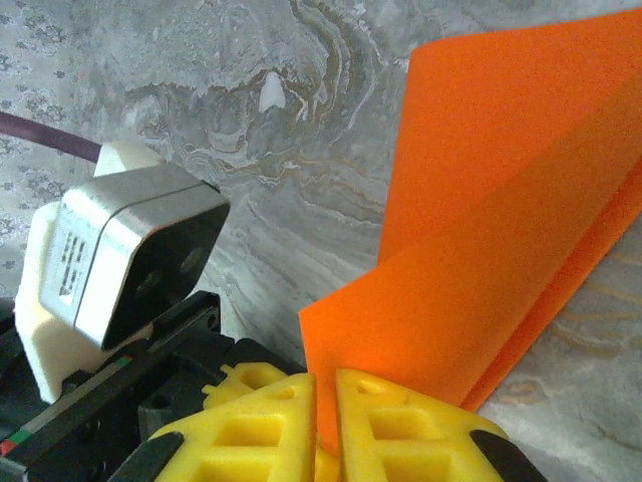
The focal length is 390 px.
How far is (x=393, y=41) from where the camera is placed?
4.95 inches

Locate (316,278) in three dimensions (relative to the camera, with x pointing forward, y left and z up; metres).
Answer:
(0.158, 0.002, -0.015)

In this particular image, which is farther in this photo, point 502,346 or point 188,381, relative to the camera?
point 188,381

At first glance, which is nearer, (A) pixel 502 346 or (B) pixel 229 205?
(A) pixel 502 346

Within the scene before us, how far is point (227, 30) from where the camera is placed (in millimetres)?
210

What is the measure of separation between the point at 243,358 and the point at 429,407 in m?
0.085

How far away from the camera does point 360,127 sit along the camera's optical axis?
0.138 metres

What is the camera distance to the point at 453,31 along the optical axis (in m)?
0.109

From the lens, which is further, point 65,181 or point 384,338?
point 65,181

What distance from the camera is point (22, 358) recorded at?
138mm

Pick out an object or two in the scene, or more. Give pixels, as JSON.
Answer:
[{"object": "paper", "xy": [502, 201]}]

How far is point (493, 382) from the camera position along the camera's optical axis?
0.331 ft

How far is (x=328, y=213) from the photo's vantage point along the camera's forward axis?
5.96 inches

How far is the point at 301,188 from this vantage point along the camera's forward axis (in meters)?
0.164

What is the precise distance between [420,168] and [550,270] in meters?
0.046

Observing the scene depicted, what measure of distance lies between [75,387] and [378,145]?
122 millimetres

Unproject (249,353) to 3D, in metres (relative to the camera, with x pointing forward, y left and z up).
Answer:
(0.144, 0.027, -0.042)
